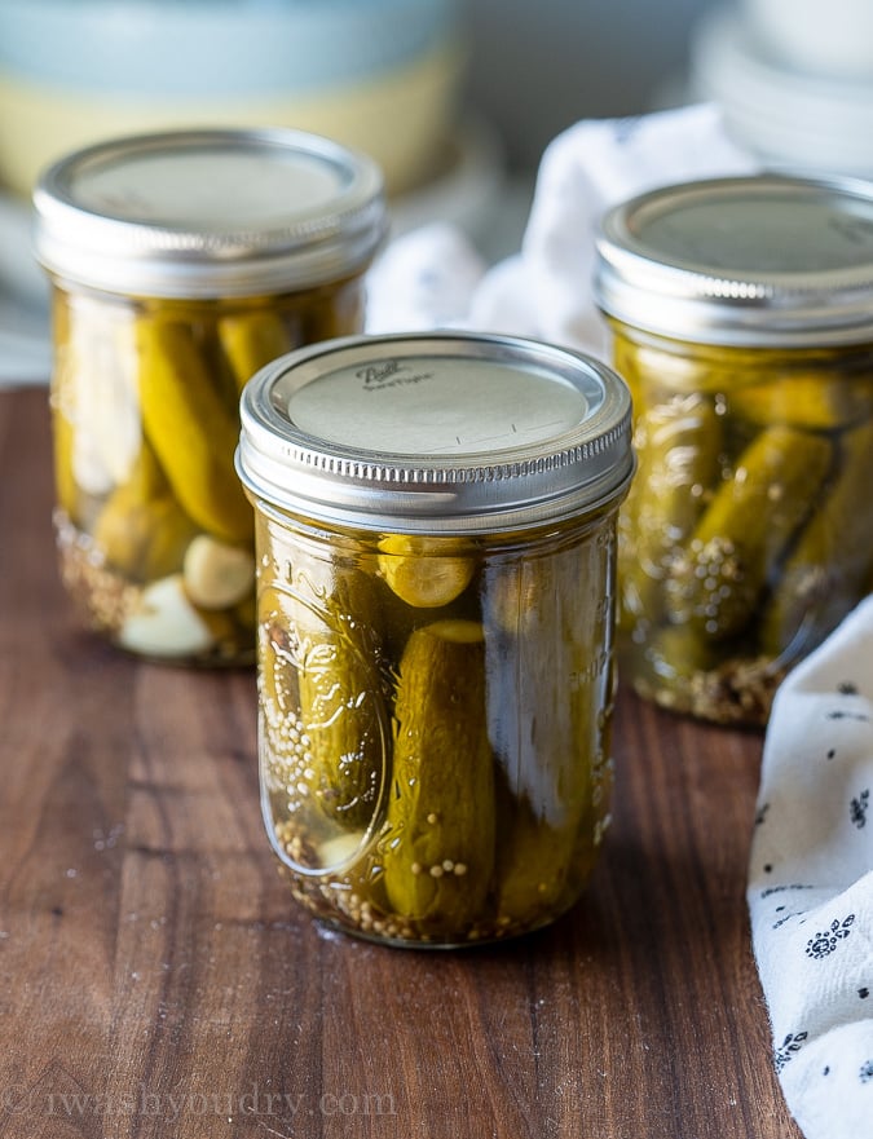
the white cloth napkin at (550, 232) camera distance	77.7 centimetres.
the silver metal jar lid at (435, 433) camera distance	57.0 centimetres.
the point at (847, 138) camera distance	101.8 centimetres.
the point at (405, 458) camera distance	55.0 centimetres.
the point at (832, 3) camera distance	103.7 centimetres.
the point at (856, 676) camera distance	66.2 centimetres.
